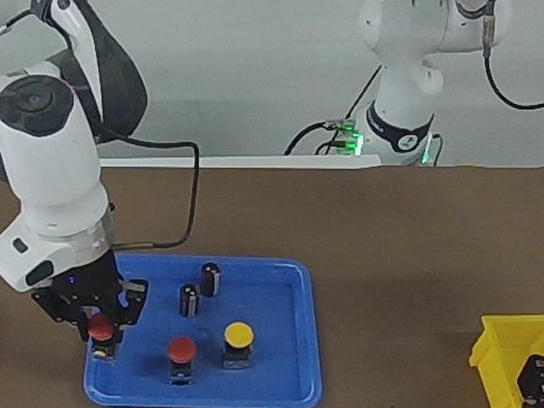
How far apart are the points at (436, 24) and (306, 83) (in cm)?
76.7
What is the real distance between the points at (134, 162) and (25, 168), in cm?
65.5
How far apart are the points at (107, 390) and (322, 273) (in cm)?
40.0
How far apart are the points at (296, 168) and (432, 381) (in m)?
0.464
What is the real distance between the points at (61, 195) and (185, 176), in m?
0.633
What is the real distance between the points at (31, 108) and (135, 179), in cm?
63.1
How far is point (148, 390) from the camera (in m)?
0.973
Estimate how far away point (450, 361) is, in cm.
101.4
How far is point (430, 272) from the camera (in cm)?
110.6
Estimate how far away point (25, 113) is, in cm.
59.1
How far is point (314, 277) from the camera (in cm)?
109.1
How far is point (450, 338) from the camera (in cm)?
103.2
